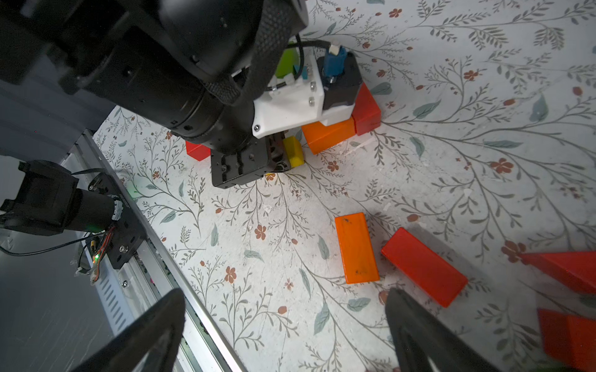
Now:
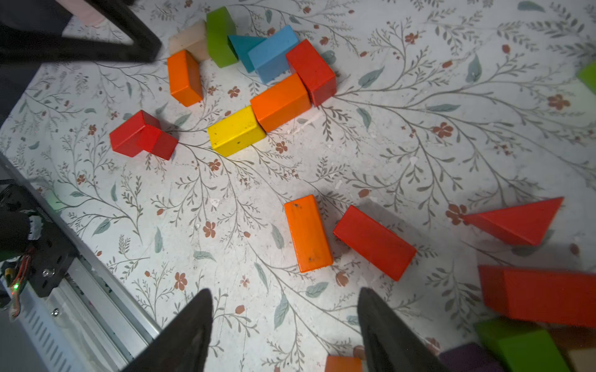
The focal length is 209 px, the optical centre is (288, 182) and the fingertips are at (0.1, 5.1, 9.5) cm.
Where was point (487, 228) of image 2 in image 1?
[550, 270]
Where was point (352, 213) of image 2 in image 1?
[401, 235]
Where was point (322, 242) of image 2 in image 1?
[370, 259]
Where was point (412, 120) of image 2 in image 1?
[468, 153]
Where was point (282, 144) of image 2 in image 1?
[333, 163]
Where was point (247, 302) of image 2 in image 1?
[289, 304]
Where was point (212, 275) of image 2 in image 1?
[259, 274]
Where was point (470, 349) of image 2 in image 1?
out of view
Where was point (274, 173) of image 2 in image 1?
[325, 189]
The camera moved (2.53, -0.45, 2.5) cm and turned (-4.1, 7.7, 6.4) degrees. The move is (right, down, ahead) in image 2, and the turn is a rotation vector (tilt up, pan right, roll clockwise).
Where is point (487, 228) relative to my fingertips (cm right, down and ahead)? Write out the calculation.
Match in image 1: (550, 270)
Lens distortion: small
With the camera's turn undone = (550, 270) rotated by (4.1, -7.7, -6.4) degrees = (490, 219)
Shift in y = 219 − 228 = -9 px, too small to triangulate
Depth ≈ 16.8 cm
Right of the camera ≈ 16.1 cm
Down from the camera ≈ 3.4 cm
From the fingertips = (right, down, depth) − fingertips = (16.1, 3.4, 16.8) − (0.1, 5.1, 9.5) = (16.0, -1.7, 7.3) cm
Would closing now pinch that exact spot? no
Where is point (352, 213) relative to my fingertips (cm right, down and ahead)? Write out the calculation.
Match in image 1: (401, 235)
Lens distortion: small
With the camera's turn undone = (401, 235) rotated by (4.1, -7.7, -6.4) degrees = (370, 206)
Shift in x = 370 − 352 = 18 px
Pixels from centre = 370 − 288 = 82 px
Depth = (focal length × move right − pixels from centre × move ahead) / shift = (209 × 2.53 − 82 × 2.5) / 18 = (528.77 − 205) / 18 = 323.77 / 18 = 18.0 cm
Right of the camera ≈ 5.5 cm
Down from the camera ≈ 2.5 cm
From the fingertips = (right, down, depth) − fingertips = (5.5, 2.5, 18.0) − (0.1, 5.1, 9.5) = (5.4, -2.6, 8.5) cm
Would closing now pinch that exact spot? no
